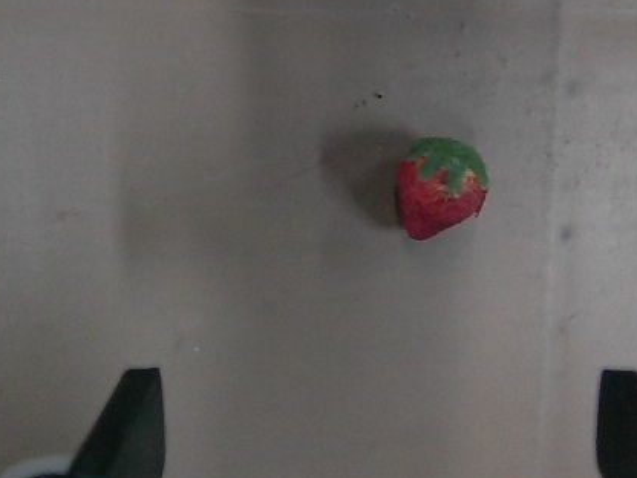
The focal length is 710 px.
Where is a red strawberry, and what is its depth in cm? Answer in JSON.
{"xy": [443, 180], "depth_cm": 23.4}
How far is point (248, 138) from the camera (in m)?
0.24
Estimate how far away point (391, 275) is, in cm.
25.8
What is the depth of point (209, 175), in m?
0.23
